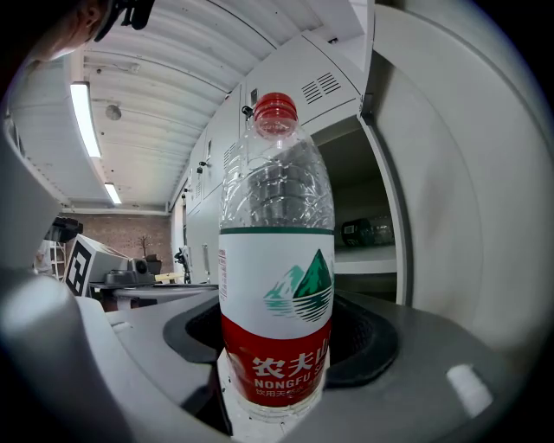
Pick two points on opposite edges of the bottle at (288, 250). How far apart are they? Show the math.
Physical size ≈ 6.2 cm
Edge pixels: (220, 250), (333, 250)
Size in pixels = 333 - 220 = 113 px
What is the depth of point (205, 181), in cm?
47.1
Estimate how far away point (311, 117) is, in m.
0.184
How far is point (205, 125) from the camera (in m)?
1.521
